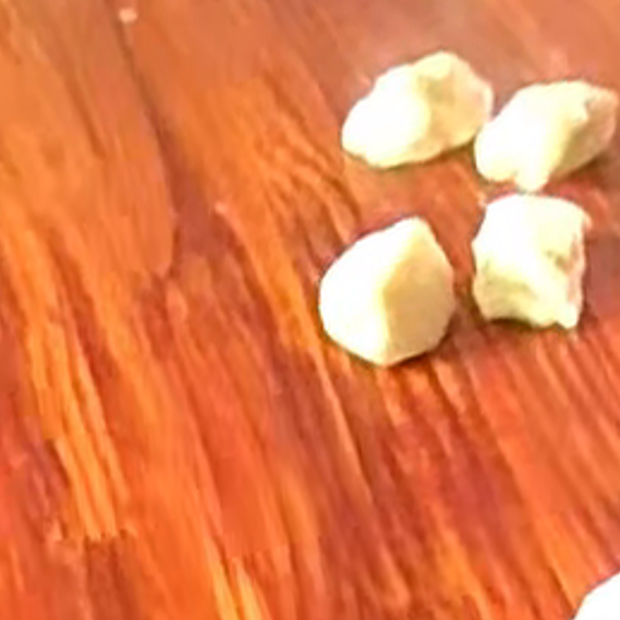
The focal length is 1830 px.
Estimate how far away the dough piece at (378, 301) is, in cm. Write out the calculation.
Opposite edges: (391, 224), (390, 368)
Physical size ≈ 7.2 cm
Apparent size = √((391 − 390)² + (368 − 224)²) = 144 px
Depth = focal length × physical size / apparent size = 1830 × 7.2 / 144 = 91.5 cm
